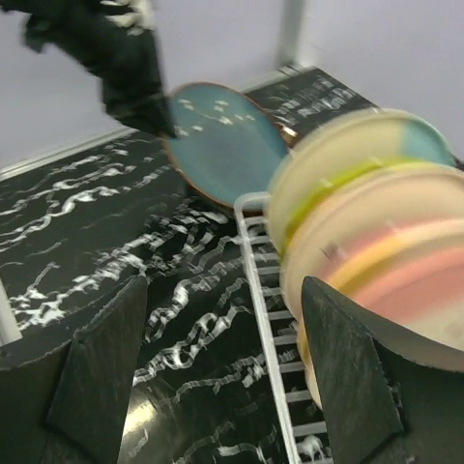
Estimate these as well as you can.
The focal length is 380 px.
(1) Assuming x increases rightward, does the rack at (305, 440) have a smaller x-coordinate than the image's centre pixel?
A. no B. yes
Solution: A.
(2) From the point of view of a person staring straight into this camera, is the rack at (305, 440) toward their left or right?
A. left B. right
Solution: A.
